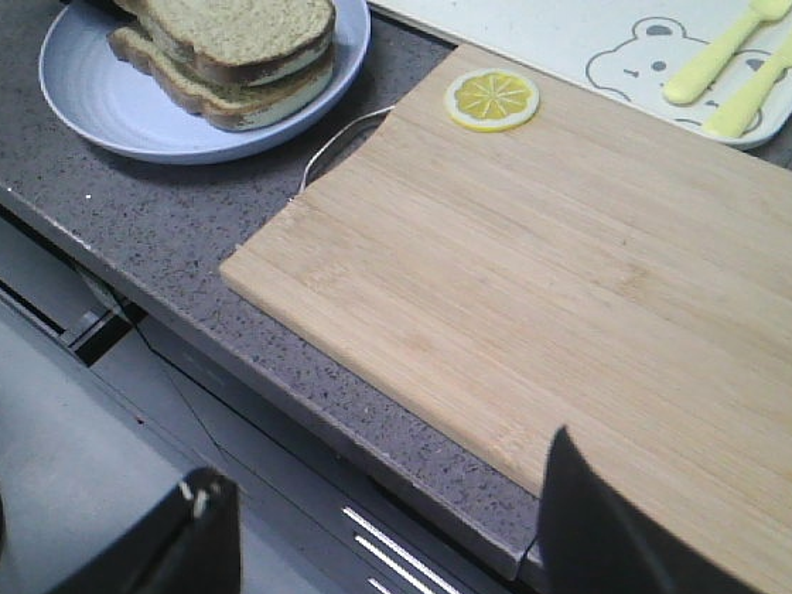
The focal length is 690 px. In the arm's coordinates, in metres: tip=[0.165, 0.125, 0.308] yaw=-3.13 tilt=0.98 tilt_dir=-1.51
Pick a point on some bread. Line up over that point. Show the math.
Bread: at (231, 106)
Going straight down, the gripper lands: below the picture
Gap right in the picture ~ -0.106 m
Gap up in the picture ~ 0.334 m
Picture right, in the arm's axes = (cos(yaw), sin(yaw)) = (cos(-3.13), sin(-3.13)) = (-1.000, -0.012)
Picture up, in the arm's axes = (-sin(yaw), cos(yaw)) = (0.012, -1.000)
Move = gap right * picture right + gap up * picture up = -0.106 * (-1.000, -0.012) + 0.334 * (0.012, -1.000) = (0.110, -0.333) m
Goal = tip + move = (0.165, 0.125) + (0.110, -0.333) = (0.275, -0.208) m
Distance to move = sqrt(0.110**2 + (-0.333)**2) = 0.351 m
Lined up before moving (within 0.02 m)? 0.351 >= 0.02, so no
